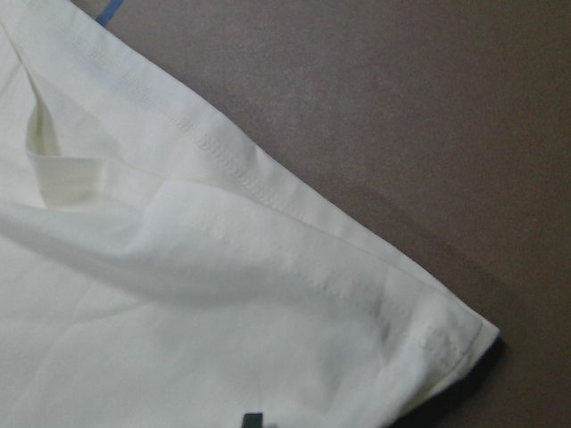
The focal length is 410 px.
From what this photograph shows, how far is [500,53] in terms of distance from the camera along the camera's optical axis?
0.17 metres

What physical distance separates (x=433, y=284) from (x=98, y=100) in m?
0.21

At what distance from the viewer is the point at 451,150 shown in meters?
0.17

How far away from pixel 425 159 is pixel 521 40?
0.206 ft

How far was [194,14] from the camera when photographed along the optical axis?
0.23 m

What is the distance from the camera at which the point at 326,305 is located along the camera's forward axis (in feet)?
0.52

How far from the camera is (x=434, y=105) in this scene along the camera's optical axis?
17.6 cm

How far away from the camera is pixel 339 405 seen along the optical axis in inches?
5.98

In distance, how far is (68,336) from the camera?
20.8 centimetres

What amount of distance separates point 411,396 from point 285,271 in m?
0.06

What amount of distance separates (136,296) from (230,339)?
2.20 inches

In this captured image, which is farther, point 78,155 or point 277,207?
point 78,155

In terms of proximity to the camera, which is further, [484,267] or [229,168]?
[229,168]

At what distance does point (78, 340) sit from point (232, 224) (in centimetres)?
10.7

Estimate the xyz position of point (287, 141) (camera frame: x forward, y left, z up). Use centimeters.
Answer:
(19.6, -0.1, 3.4)

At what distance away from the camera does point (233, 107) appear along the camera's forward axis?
21.1 cm

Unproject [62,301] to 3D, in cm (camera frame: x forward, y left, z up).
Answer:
(21.5, 11.7, -4.7)

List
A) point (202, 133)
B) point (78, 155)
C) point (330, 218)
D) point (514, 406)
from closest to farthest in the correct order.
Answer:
point (514, 406) < point (330, 218) < point (202, 133) < point (78, 155)

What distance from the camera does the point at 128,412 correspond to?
18.6cm

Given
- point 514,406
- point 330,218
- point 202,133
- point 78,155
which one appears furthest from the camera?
point 78,155

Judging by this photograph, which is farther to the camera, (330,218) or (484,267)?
(330,218)

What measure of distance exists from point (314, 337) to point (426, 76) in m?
0.12

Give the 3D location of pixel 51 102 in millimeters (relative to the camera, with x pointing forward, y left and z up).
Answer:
(249, 142, 66)
